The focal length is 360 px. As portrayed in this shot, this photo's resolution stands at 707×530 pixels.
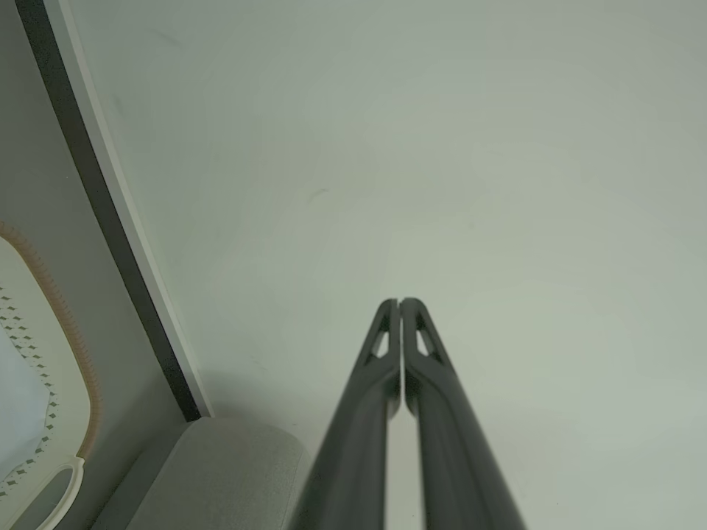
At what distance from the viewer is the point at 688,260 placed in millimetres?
536

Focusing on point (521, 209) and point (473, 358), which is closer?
point (521, 209)

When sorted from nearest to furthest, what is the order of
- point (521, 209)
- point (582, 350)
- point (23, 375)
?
point (23, 375), point (521, 209), point (582, 350)

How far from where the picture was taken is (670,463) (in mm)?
766

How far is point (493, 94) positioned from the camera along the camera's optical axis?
47.7cm

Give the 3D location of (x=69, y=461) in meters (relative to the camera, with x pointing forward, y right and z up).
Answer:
(0.414, -0.320, -0.222)

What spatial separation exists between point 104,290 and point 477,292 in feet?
2.141

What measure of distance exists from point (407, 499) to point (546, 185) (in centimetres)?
88.1

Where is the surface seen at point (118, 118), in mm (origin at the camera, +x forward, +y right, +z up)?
(559, -341, 213)

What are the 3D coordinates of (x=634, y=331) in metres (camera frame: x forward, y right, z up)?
(0.615, 0.531, -0.125)

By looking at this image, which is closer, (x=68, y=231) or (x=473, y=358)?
(x=68, y=231)

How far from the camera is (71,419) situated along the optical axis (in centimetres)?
44.3

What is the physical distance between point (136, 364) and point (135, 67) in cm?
52.4

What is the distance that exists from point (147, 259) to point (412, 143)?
49.5cm

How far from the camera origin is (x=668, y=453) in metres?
0.754

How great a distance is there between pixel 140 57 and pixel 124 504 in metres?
0.679

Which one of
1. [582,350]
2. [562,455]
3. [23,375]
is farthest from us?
[562,455]

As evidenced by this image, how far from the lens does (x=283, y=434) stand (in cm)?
70.4

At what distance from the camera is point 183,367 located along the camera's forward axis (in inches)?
30.77

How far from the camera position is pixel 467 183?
21.18 inches

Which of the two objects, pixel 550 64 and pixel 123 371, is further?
pixel 123 371

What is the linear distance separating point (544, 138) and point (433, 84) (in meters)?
0.176

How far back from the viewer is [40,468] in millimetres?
405
